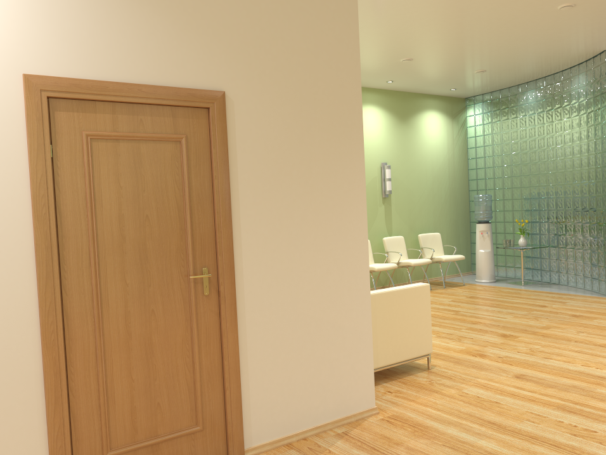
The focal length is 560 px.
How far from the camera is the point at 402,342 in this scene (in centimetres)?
460

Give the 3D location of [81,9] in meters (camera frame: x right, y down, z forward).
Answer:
(-1.08, -1.06, 2.77)

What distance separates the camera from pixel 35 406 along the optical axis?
2.65 m

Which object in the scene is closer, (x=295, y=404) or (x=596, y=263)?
(x=295, y=404)

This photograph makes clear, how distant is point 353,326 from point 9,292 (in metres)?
2.08

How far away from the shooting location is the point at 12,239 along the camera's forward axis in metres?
2.60

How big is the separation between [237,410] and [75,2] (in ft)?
7.60

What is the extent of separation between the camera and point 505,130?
9.88 metres

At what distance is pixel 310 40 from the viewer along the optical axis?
11.7 feet

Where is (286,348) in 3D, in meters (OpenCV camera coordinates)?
(-0.10, 0.74, 3.45)

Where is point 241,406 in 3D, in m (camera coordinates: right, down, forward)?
(-0.36, 1.03, 3.25)

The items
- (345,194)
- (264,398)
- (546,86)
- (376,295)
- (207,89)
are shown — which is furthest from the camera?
(546,86)

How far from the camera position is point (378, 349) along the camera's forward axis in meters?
4.45

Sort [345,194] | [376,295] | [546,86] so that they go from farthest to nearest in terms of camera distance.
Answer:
[546,86] → [376,295] → [345,194]

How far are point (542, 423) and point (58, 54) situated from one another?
3.50 metres

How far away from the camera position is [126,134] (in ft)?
9.50

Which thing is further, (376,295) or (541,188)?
(541,188)

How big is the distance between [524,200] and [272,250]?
740 centimetres

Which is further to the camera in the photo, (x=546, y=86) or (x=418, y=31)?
(x=546, y=86)

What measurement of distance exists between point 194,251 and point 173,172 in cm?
45

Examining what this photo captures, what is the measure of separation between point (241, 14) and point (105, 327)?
1899mm

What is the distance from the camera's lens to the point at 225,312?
126 inches

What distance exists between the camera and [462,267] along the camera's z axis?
10.6m
